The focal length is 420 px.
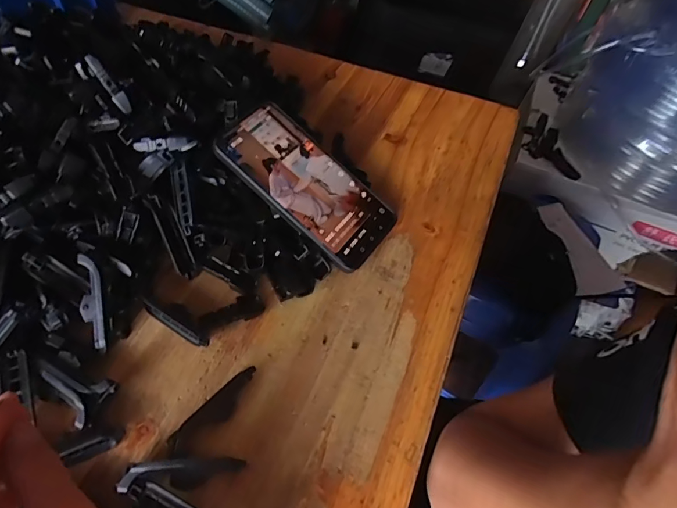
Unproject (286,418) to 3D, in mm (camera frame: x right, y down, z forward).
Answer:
(-37, 113, 285)

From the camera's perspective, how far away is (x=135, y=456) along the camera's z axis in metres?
0.258

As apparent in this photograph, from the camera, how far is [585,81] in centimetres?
81.2

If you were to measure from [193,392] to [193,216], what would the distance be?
5.38 inches

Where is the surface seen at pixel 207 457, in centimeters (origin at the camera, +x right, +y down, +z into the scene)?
(-8.4, 12.9, 25.7)

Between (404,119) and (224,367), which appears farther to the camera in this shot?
(404,119)

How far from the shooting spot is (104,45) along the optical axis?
0.333 metres

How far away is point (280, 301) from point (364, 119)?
10.19 inches

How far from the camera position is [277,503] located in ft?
0.828

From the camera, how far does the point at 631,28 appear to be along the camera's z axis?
729mm

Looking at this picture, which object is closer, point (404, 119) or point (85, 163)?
point (85, 163)

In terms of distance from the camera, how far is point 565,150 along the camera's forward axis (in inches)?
33.72

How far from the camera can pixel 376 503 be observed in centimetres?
25.9

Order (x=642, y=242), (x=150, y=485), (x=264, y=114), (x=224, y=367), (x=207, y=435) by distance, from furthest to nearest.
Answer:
(x=642, y=242) → (x=264, y=114) → (x=224, y=367) → (x=207, y=435) → (x=150, y=485)

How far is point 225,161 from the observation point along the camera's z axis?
0.344 m

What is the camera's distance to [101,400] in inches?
10.45

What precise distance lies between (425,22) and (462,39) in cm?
11.5

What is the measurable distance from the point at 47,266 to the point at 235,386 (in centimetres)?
16.2

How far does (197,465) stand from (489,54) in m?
1.218

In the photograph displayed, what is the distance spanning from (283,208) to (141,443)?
20.3cm

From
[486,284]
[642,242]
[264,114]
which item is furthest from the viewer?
[642,242]

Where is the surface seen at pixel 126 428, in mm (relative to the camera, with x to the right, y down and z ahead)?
(-143, 117, 267)

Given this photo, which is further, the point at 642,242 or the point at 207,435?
the point at 642,242
